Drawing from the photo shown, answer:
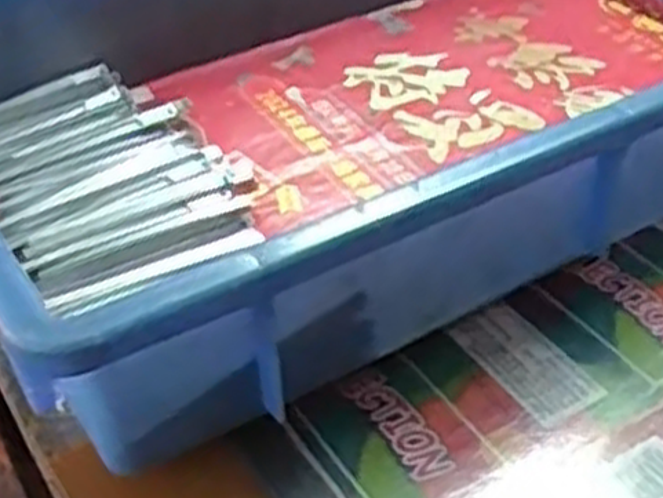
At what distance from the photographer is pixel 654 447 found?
0.334 m

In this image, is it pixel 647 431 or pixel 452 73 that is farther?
pixel 452 73

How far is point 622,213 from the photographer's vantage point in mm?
395

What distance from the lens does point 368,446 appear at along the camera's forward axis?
13.66 inches

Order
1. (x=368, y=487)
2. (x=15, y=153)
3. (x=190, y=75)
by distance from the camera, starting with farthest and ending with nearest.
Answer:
(x=190, y=75), (x=15, y=153), (x=368, y=487)

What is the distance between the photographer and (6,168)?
491 millimetres

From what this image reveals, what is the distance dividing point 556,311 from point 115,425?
0.171 m

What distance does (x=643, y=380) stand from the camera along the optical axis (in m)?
0.360

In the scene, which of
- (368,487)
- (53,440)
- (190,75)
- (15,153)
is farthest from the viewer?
(190,75)

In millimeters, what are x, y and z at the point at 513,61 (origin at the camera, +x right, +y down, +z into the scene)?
(99, -102, 546)

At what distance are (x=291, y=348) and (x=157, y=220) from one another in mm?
113

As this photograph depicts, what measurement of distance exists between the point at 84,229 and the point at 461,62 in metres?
0.232

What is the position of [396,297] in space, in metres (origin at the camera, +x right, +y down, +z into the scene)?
(0.023, 0.017, 0.355)

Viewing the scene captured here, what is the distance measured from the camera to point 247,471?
34.1 centimetres

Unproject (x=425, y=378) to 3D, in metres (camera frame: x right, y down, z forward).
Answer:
(0.035, 0.048, 0.373)

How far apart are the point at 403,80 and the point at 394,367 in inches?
8.41

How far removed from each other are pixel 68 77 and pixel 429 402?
279mm

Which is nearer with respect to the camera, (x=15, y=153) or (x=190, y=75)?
(x=15, y=153)

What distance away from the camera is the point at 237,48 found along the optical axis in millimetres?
562

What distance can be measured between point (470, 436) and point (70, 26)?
30.8cm

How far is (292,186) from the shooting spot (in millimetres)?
468

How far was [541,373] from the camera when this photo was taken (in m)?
0.369
